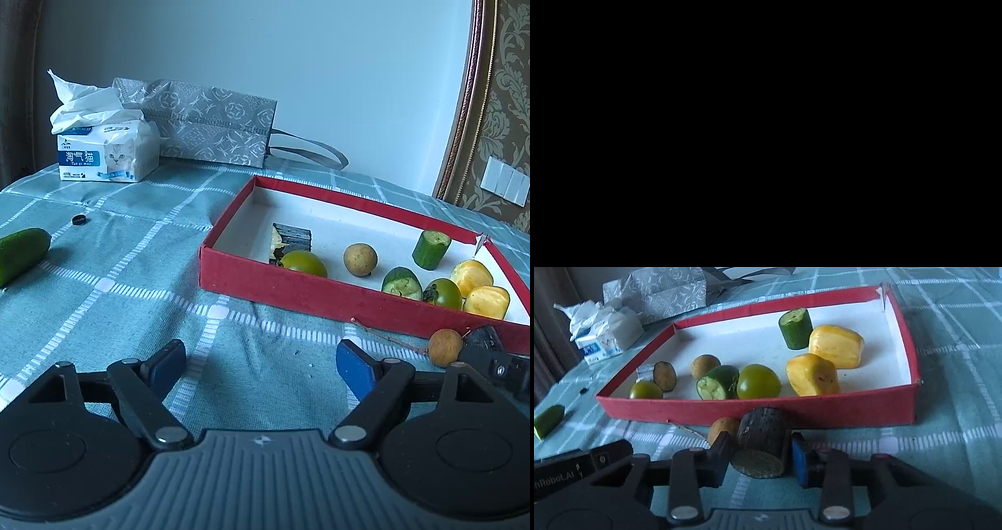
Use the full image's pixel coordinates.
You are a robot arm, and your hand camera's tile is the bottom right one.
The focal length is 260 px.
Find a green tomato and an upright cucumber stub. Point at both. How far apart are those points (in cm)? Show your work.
Green tomato: pixel (757, 381), depth ≈ 19.8 cm
Upright cucumber stub: pixel (795, 327), depth ≈ 25.2 cm
Gap in the image plane ≈ 6.3 cm
Depth gap = 25.2 − 19.8 = 5.4 cm
Straight-line distance = √(gap in the image plane² + depth gap²) = √(6.3² + 5.4²) = 8.3 cm
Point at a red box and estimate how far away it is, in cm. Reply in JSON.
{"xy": [840, 410], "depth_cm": 15.3}
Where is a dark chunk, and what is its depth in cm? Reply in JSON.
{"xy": [762, 437], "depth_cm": 12.8}
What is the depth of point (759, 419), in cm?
13.8
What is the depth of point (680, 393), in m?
0.265
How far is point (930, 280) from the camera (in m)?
0.337
